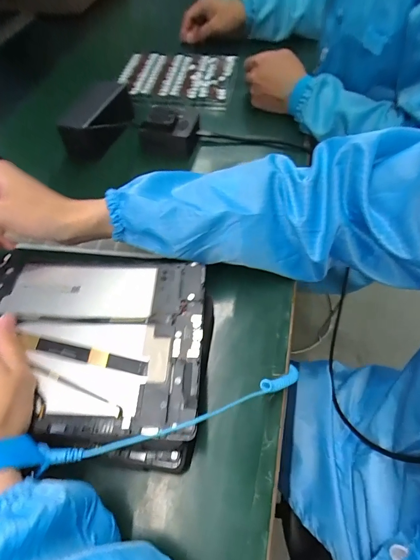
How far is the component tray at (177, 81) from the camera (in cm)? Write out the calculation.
Endpoints: (124, 67), (233, 85)
Real size ≈ 18.9 cm
Size in the image = √((233 - 124)² + (85 - 67)²) = 110 px
Focal length ≈ 320 px
Depth = focal length · real size / size in the image = 320 · 18.9 / 110 = 55.0 cm
